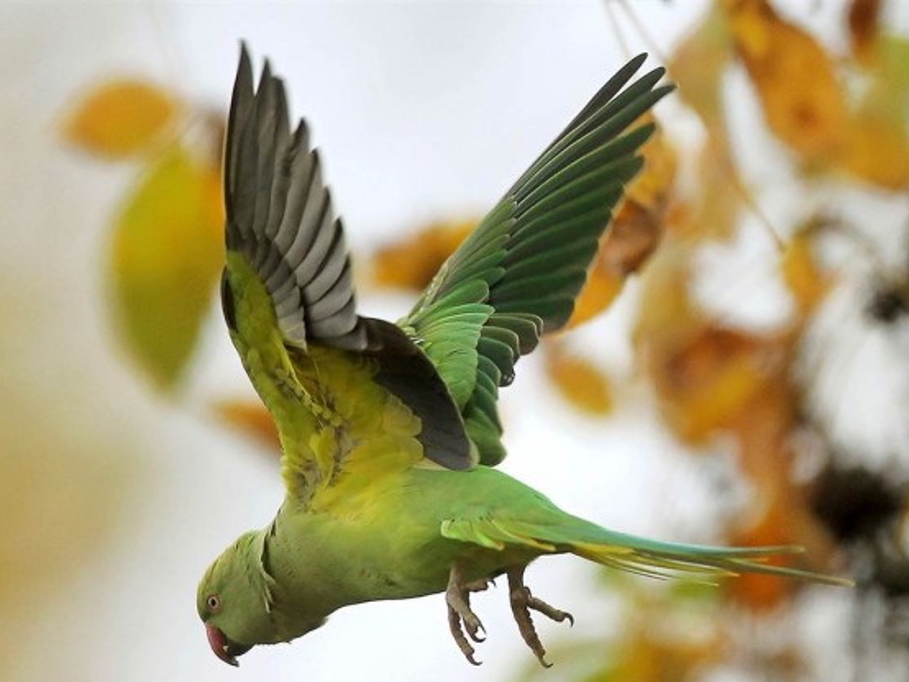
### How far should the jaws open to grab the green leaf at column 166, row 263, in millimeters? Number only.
51

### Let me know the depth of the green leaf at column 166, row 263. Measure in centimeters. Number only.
116.2

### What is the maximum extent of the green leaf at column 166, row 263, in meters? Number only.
0.110

